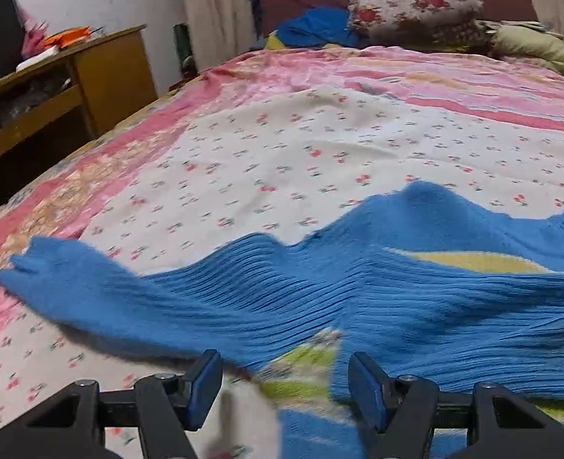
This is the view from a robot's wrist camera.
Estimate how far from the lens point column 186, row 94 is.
33.4in
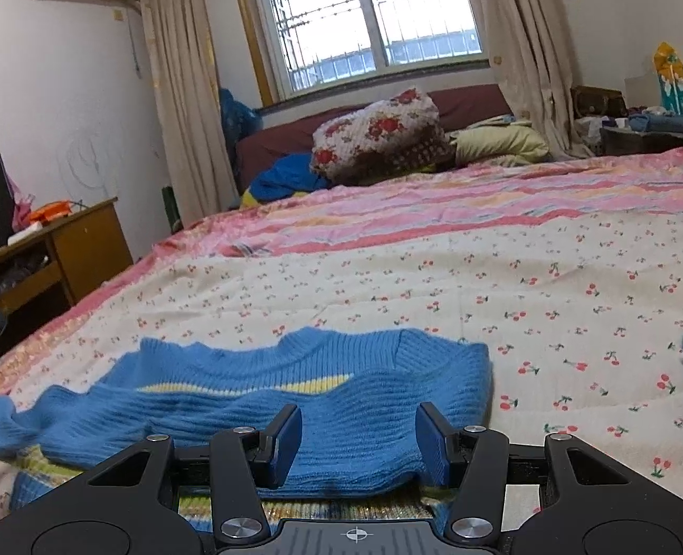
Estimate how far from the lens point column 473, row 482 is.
2.6in
